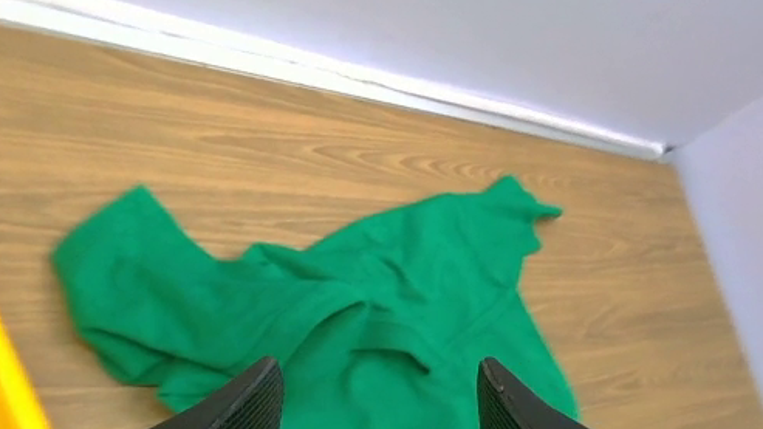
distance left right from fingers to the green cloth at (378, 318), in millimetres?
left 13 millimetres
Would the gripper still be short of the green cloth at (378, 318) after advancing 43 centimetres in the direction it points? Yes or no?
no
